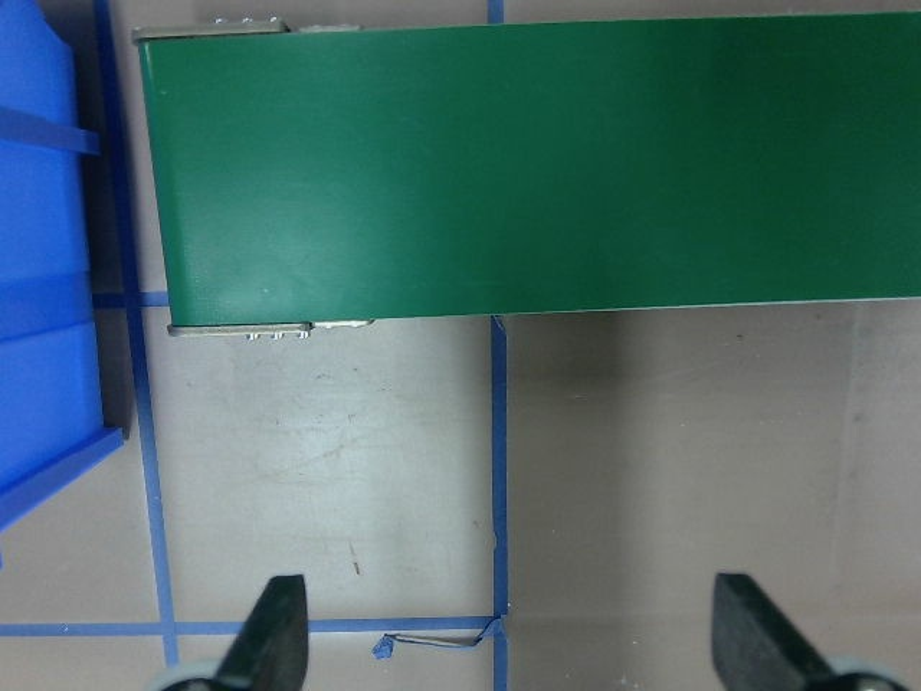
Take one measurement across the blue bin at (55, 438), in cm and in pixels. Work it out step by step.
Real size ≈ 25.8 cm
Opposite edges: (61, 42), (61, 487)
Size in pixels = 487 − 42 = 445 px
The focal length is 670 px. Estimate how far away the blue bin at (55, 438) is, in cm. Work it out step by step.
Distance from the camera = focal length × real size / size in pixels = 670 × 25.8 / 445 = 38.8 cm
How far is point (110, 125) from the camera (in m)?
0.418
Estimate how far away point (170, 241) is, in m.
0.364
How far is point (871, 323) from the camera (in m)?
0.446
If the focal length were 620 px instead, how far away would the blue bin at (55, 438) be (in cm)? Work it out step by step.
Distance from the camera = focal length × real size / size in pixels = 620 × 25.8 / 445 = 35.9 cm
